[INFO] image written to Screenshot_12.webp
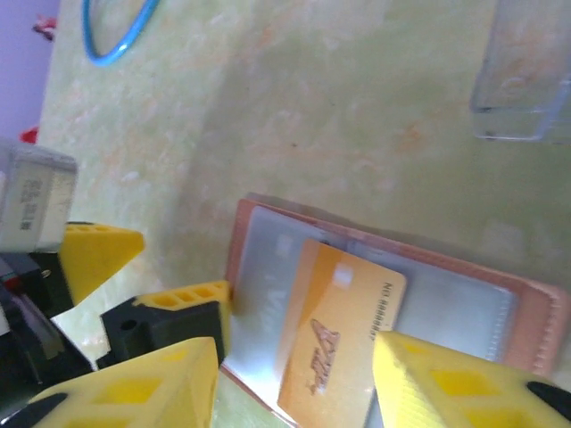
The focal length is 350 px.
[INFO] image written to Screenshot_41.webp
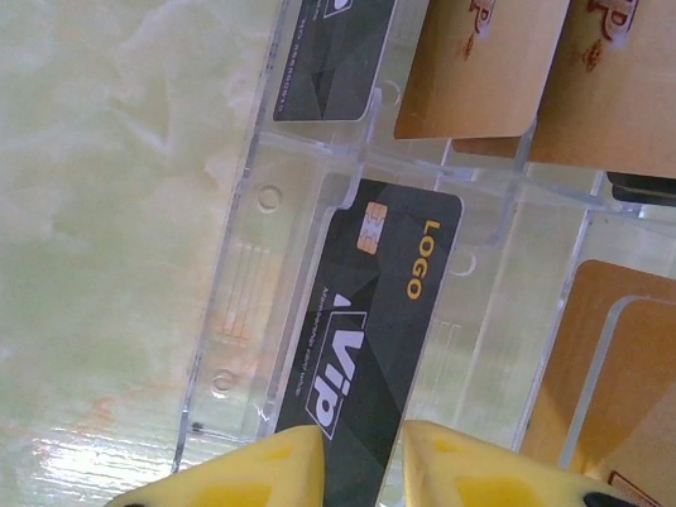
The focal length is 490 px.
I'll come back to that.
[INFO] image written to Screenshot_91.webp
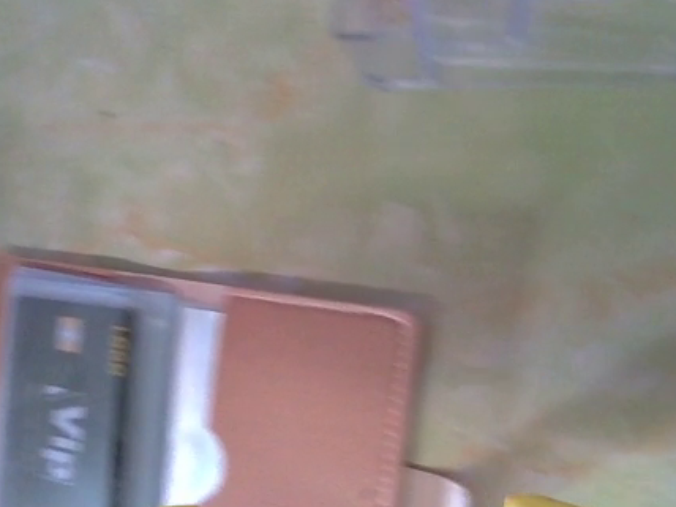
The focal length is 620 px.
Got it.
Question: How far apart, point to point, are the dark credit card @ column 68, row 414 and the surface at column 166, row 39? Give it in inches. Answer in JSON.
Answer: {"value_in": 5}

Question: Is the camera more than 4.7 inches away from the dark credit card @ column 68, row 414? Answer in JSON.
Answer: {"value": true}

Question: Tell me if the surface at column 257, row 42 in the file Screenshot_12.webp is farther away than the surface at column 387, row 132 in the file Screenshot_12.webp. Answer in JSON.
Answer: {"value": true}

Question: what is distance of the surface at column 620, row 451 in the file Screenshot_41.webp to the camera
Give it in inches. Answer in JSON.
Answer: {"value_in": 3}

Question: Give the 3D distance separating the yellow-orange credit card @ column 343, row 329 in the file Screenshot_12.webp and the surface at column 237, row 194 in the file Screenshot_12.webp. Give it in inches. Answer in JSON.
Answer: {"value_in": 4}

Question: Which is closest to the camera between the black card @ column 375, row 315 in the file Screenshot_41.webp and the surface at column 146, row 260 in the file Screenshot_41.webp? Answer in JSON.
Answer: {"value": "black card @ column 375, row 315 in the file Screenshot_41.webp"}

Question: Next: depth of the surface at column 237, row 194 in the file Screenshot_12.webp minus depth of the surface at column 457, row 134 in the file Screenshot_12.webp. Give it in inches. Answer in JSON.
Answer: {"value_in": 3}

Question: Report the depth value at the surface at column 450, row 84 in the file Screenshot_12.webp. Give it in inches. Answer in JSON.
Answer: {"value_in": 6}

